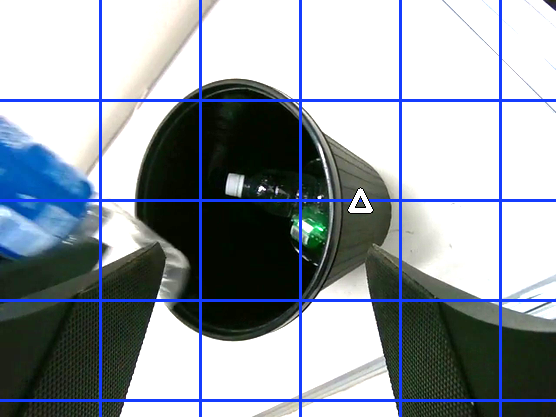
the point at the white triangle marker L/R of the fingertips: right
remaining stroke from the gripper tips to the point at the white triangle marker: 0.145 metres
